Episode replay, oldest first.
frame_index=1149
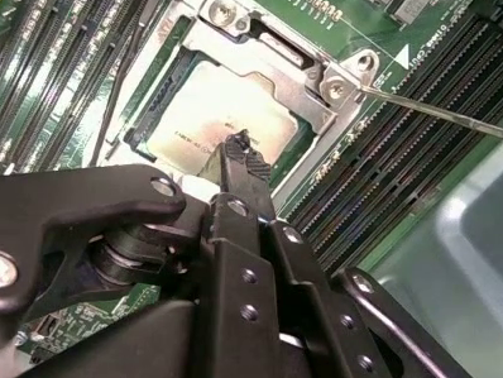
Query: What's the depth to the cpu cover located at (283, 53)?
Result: approx. 166 mm
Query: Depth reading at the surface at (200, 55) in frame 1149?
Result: approx. 163 mm
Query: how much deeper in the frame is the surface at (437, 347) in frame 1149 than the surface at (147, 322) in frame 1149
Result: approx. 33 mm
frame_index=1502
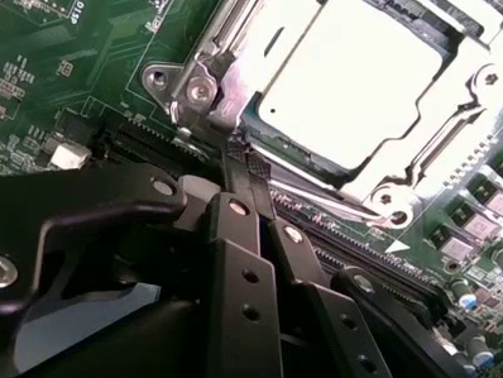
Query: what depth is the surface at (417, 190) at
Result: approx. 174 mm
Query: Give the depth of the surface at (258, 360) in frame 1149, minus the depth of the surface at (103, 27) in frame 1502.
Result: -68 mm
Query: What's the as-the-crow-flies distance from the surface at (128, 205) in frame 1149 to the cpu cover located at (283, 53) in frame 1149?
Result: approx. 91 mm
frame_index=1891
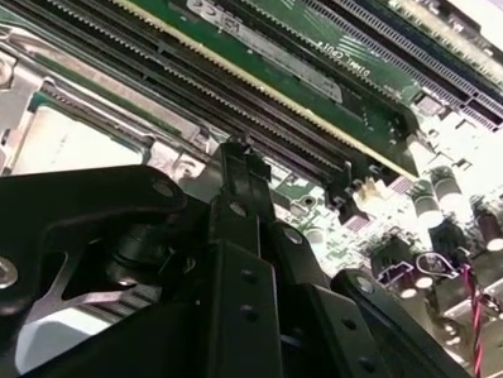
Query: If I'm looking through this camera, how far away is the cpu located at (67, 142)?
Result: approx. 163 mm
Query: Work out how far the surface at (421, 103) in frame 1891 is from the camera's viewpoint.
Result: approx. 156 mm
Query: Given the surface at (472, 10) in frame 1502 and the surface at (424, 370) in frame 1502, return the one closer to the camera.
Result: the surface at (424, 370) in frame 1502
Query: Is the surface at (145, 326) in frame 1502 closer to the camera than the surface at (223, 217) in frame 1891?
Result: yes
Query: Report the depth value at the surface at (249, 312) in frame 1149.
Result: approx. 85 mm
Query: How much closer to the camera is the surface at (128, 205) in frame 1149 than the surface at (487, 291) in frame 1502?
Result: 98 mm
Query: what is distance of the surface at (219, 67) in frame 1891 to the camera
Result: approx. 153 mm
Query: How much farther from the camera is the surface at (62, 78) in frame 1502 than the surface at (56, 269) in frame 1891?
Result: 57 mm
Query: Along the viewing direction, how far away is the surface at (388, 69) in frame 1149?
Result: approx. 179 mm
